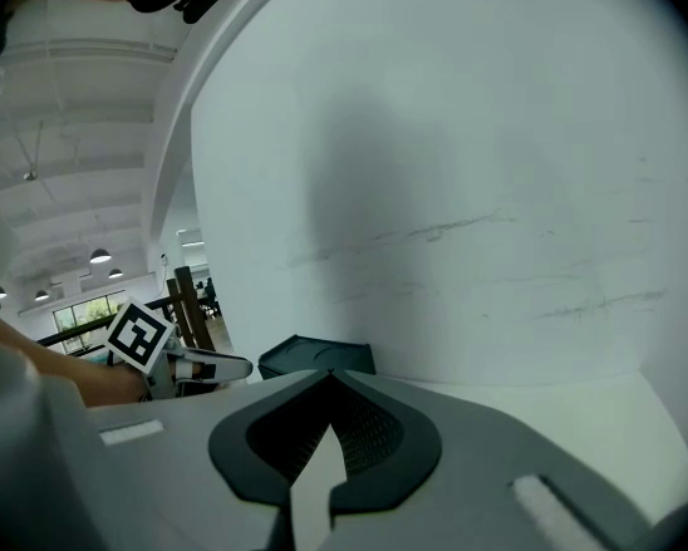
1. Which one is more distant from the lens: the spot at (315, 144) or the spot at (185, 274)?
Looks like the spot at (185, 274).
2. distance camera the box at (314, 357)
Roughly 40.7 centimetres from the viewpoint.
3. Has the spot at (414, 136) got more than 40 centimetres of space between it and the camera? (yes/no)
No.
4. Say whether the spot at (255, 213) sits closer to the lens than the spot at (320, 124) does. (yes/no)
No.
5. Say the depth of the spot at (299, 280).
Around 47.3 centimetres.
